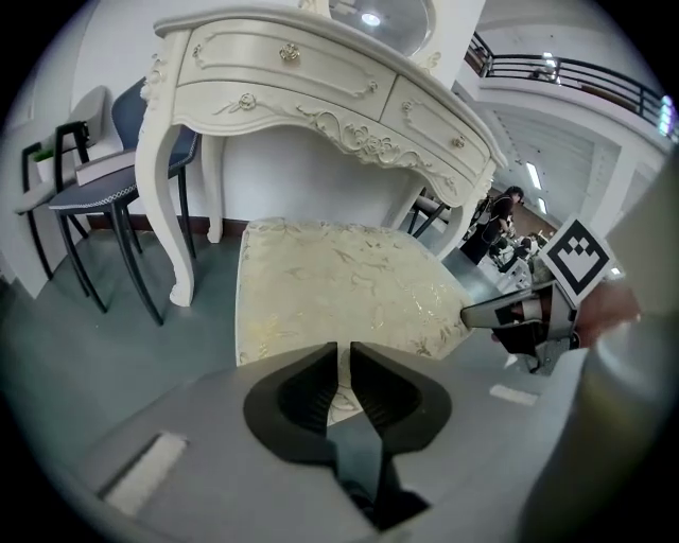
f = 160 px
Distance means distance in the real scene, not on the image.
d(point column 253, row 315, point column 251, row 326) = 0.9 centimeters
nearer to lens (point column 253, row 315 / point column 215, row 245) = point column 253, row 315
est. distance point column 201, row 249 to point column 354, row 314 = 83.8 centimeters
